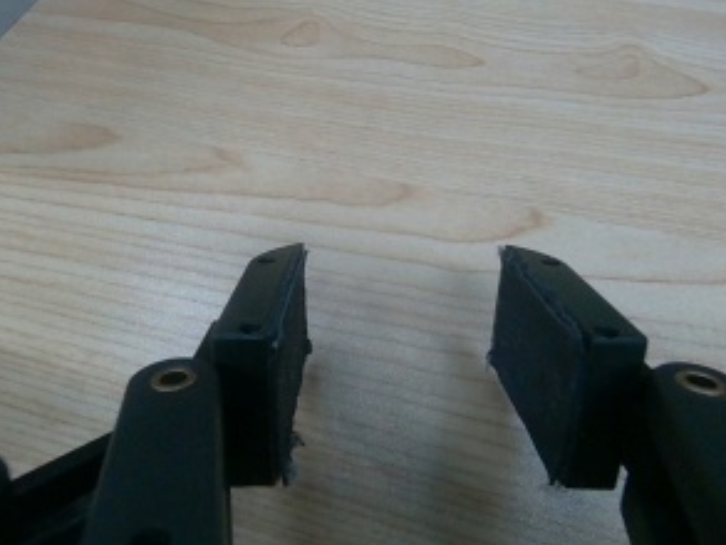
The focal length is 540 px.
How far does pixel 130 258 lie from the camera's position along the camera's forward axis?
128mm

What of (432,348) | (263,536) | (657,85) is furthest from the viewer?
(657,85)

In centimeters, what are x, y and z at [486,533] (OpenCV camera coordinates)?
(2.2, 4.7, 9.8)

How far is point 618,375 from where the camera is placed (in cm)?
7.0

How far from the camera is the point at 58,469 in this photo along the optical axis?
0.061m

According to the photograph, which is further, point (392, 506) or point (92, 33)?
point (92, 33)

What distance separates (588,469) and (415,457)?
3.7cm

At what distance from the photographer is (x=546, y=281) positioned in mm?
84

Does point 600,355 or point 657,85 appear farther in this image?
point 657,85

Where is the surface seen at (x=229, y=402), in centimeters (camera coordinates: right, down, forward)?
(-1.8, 1.7, 7.1)

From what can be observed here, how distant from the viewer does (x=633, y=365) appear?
70mm

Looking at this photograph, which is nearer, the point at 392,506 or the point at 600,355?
the point at 600,355

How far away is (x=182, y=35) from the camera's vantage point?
0.174 metres

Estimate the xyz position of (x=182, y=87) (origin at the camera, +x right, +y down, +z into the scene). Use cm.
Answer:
(-5.5, -5.6, 16.0)

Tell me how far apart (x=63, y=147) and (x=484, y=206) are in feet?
0.380

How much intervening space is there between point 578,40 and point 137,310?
0.158 meters

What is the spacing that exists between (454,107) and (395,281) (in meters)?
0.063

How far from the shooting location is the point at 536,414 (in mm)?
83

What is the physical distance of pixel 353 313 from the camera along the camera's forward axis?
12.2 cm

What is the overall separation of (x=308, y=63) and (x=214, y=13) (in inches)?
1.66

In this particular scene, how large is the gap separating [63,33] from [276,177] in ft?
0.321

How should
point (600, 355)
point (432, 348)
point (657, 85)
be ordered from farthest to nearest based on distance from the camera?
point (657, 85) → point (432, 348) → point (600, 355)

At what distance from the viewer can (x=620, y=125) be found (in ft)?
0.512
